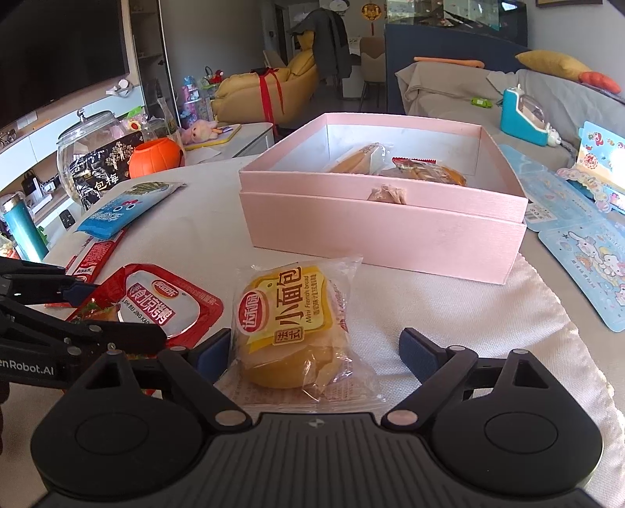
Where in the image do you see a red pouch, and how far from the camera (in metres)? -> x=164, y=301, 0.175 m
Where in the image do you see a pink cardboard box, and how far from the camera (in metres)? -> x=391, y=231, 0.182 m
